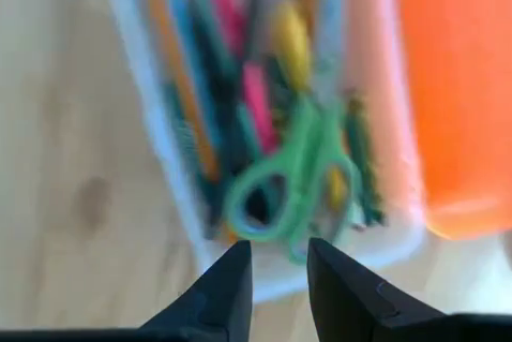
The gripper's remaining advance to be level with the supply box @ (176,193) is 107 mm.
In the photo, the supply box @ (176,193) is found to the left of the gripper.
